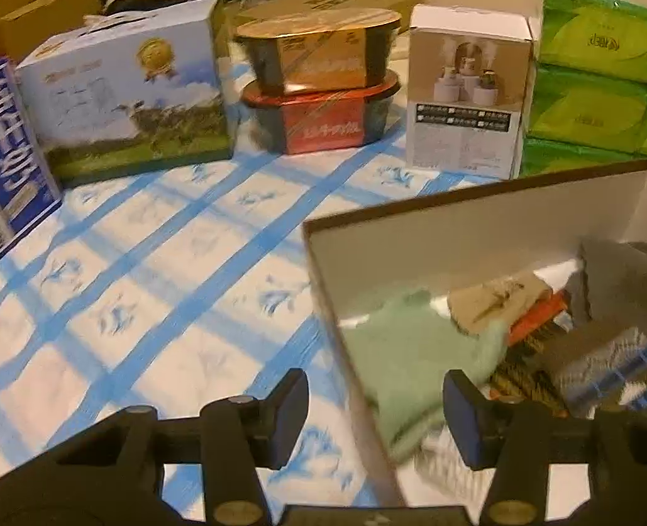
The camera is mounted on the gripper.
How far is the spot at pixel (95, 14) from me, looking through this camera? about 0.987 m
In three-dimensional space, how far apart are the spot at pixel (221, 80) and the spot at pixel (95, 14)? about 0.753 m
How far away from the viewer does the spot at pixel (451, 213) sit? about 0.346 m
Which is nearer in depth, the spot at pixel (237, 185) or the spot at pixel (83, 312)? the spot at pixel (83, 312)
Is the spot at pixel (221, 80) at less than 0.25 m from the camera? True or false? false
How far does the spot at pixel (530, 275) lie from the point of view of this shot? about 0.410 m
